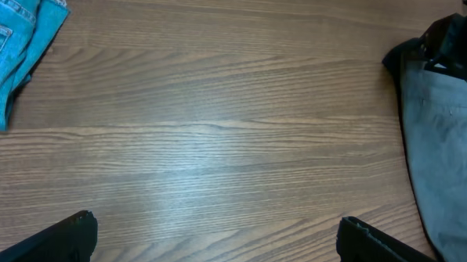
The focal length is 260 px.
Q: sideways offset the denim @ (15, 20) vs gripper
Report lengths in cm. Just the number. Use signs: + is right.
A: -25.6
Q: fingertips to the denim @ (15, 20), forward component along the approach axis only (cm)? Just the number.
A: 27.7
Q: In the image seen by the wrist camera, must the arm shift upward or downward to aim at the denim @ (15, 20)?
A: up
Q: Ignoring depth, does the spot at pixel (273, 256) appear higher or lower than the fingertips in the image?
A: lower
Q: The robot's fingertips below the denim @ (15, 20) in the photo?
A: yes
